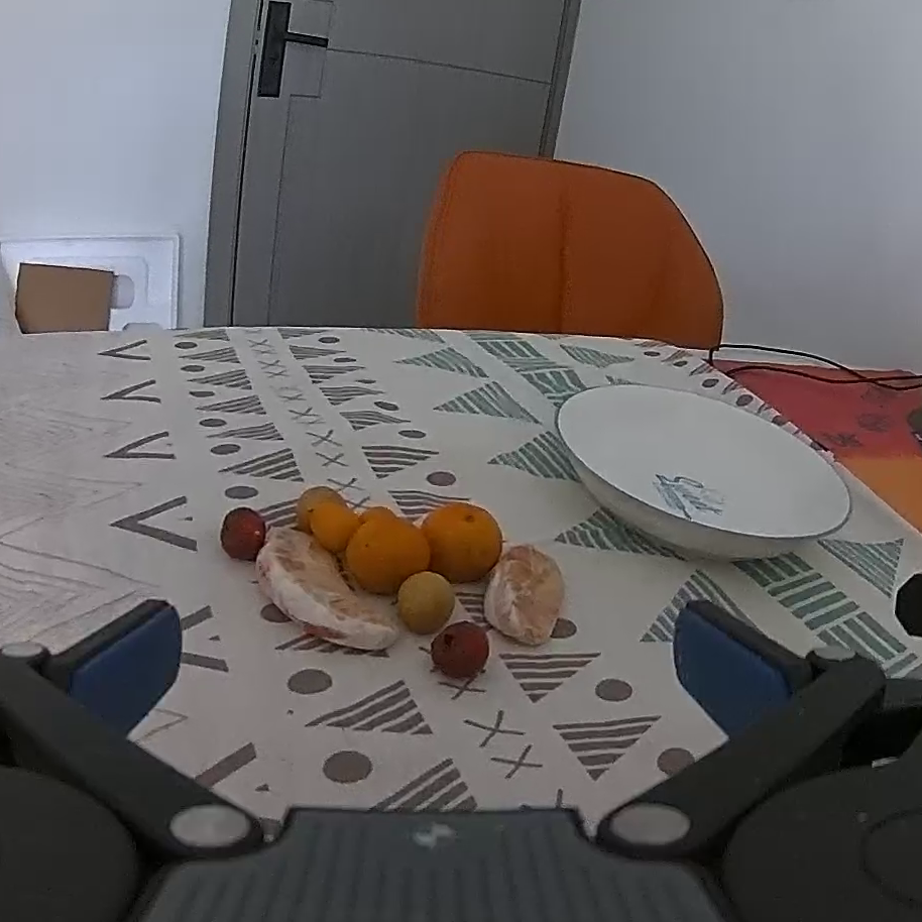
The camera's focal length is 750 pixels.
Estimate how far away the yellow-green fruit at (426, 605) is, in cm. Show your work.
Real span ≈ 2.9 cm
Edges: (426, 572), (426, 636)
Apparent span = 636 - 572 = 64 px
Depth = focal length × real span / apparent span = 750 × 2.9 / 64 = 34.0 cm
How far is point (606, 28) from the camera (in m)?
1.67
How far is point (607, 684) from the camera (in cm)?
32.1
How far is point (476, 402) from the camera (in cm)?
57.4
